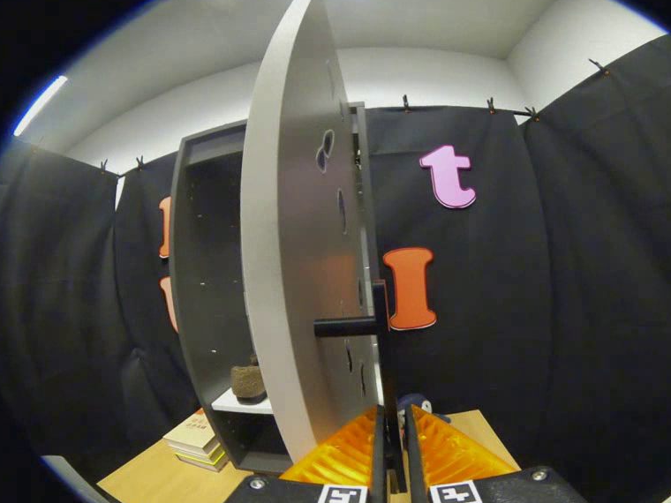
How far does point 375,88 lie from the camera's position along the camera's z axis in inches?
40.70

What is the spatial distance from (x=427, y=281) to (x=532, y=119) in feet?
2.81

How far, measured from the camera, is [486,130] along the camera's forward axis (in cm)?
87.4

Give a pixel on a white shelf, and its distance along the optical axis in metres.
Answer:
(233, 404), 0.456 metres

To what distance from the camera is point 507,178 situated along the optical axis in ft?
2.73

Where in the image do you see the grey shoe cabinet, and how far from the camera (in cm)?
[199,251], 55.3 cm

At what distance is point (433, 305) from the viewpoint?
2.769ft

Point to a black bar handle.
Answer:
(349, 325)

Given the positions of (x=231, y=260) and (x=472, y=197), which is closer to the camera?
(x=231, y=260)

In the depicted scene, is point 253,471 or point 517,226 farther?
point 517,226

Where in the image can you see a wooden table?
[163, 489]

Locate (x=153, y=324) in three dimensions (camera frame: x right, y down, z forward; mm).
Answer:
(-734, 284, 941)

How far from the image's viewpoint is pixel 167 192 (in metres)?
0.98

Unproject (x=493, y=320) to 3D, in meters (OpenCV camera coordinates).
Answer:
(0.498, 0.245, 0.791)

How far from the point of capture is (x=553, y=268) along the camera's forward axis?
2.595 ft

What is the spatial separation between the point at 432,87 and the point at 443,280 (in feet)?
3.04

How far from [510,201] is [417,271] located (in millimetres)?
423

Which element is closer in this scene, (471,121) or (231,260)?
(231,260)

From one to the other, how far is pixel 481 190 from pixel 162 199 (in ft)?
3.83

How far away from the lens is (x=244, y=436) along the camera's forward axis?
531 millimetres

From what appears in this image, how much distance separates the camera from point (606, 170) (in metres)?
0.59
